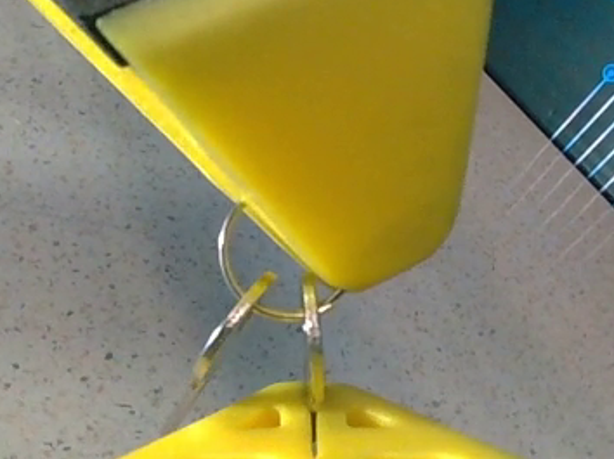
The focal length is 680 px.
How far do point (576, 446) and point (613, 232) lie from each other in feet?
0.86

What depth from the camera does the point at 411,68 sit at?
58 millimetres

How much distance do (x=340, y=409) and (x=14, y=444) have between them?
0.23 m

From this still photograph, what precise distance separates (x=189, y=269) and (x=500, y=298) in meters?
0.22

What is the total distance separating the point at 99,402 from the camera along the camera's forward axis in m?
0.30

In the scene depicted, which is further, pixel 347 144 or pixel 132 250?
pixel 132 250

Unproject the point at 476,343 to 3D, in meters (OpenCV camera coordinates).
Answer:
(0.105, 0.071, 0.431)

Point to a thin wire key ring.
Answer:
(240, 258)

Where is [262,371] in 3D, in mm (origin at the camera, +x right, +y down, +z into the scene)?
(-22, 70, 346)

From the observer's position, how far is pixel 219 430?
0.08 meters

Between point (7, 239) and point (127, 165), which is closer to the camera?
point (7, 239)

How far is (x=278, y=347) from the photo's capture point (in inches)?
14.20

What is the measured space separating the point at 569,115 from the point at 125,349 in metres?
0.53

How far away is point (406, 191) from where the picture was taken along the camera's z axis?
67 mm

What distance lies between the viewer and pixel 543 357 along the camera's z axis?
1.479 feet

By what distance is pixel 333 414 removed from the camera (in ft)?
0.27

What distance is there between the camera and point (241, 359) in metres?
0.34

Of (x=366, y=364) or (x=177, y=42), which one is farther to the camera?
(x=366, y=364)
